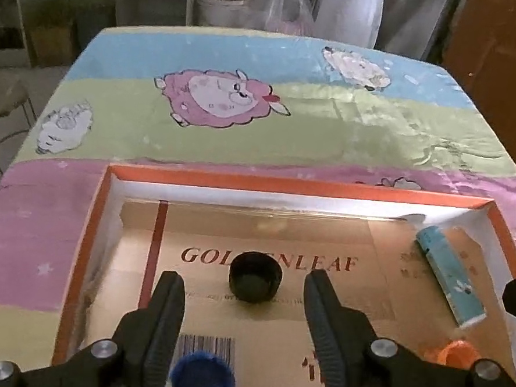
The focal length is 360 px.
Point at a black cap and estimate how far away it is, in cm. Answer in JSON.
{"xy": [255, 276], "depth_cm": 20.0}
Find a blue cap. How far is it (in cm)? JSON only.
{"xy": [202, 381], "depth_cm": 15.2}
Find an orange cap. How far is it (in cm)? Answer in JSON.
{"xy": [453, 352], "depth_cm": 17.5}
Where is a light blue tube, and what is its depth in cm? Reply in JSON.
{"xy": [449, 274], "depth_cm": 21.3}
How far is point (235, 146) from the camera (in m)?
0.297
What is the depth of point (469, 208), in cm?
24.8
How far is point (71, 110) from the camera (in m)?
0.307
